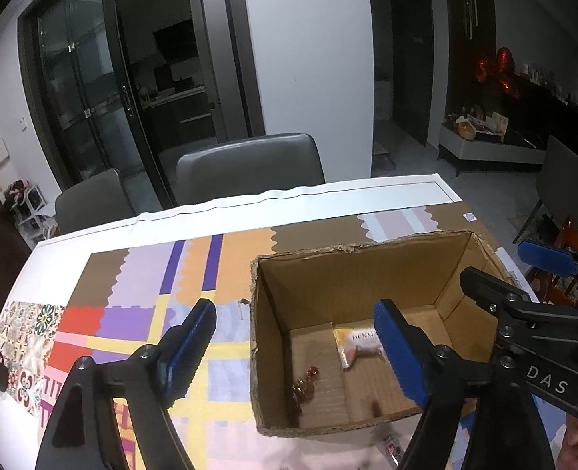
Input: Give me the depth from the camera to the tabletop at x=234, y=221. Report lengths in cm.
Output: 51.1
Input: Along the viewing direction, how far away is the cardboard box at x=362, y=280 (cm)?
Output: 24.3
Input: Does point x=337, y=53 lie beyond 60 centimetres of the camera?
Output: yes
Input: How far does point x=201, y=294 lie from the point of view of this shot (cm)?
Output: 37.7
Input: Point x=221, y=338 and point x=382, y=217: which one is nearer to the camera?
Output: point x=221, y=338
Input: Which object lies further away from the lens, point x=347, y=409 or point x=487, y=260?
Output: point x=347, y=409
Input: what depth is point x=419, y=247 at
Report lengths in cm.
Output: 21.5
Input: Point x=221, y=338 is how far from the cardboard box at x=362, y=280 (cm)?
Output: 20.9
